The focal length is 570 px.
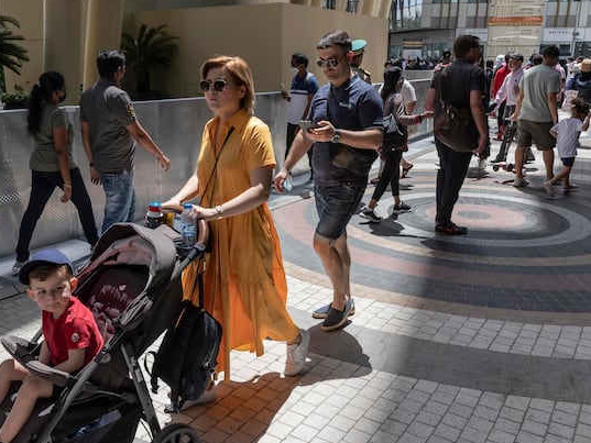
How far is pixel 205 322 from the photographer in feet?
9.55

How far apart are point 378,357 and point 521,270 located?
2.62m

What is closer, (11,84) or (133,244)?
(133,244)

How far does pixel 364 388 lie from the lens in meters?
3.94

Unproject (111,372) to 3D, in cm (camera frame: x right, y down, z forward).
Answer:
(-84, 69, 258)

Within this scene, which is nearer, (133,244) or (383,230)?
(133,244)

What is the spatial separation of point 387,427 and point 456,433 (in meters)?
0.39

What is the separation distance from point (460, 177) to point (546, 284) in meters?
1.78

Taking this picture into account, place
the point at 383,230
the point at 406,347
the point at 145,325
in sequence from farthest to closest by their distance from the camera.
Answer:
the point at 383,230, the point at 406,347, the point at 145,325

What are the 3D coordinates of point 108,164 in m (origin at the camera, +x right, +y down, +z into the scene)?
(-1.86, -0.57, 5.57)

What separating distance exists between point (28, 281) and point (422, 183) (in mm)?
8871

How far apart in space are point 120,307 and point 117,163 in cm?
297

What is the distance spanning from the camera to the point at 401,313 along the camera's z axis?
203 inches

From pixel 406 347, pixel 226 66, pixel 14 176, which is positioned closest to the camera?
pixel 226 66

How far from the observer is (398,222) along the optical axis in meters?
8.02

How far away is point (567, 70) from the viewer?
25344 mm

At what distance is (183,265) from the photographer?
9.21ft

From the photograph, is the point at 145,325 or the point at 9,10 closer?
the point at 145,325

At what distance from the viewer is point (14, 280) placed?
5410 millimetres

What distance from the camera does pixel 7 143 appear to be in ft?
19.2

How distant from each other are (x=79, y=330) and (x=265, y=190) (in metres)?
1.26

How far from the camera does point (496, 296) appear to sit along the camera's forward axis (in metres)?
5.56

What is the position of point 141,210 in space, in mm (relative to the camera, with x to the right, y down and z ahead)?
(-2057, -147, 7526)
